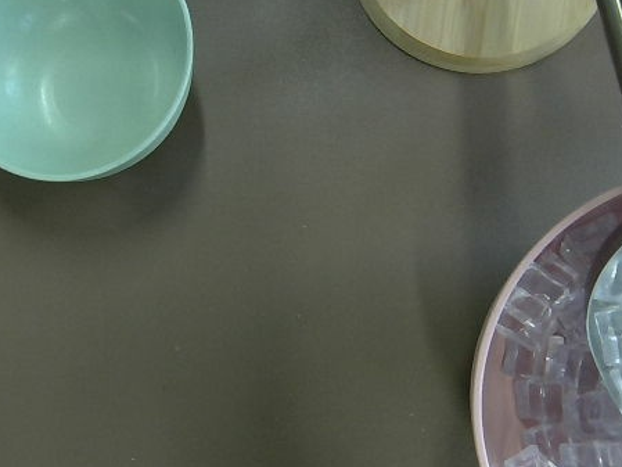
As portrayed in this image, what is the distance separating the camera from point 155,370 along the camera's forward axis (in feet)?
1.186

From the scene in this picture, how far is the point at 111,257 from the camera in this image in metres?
0.370

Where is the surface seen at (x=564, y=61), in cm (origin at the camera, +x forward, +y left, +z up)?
(37.9, -14.4, 9.8)

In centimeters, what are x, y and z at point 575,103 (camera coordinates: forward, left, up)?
(37.6, -15.0, 7.3)

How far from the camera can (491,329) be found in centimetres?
26.4

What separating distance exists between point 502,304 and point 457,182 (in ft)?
0.398

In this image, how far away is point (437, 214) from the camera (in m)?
0.370

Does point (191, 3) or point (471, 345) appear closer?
point (471, 345)

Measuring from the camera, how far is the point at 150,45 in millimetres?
368

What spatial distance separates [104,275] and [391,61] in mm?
208

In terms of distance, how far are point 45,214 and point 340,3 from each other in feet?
0.702

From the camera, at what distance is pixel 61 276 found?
36.9 centimetres

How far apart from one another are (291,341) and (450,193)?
0.406 ft

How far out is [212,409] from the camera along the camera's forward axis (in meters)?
0.358

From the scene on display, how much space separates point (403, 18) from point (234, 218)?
148mm

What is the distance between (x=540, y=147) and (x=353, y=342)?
153 mm

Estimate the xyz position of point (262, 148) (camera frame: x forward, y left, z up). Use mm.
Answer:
(376, 28, 49)

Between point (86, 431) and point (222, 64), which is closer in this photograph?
point (86, 431)

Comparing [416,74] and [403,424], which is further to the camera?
[416,74]

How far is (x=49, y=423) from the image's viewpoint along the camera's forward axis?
1.177 feet

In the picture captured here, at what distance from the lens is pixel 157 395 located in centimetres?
36.0
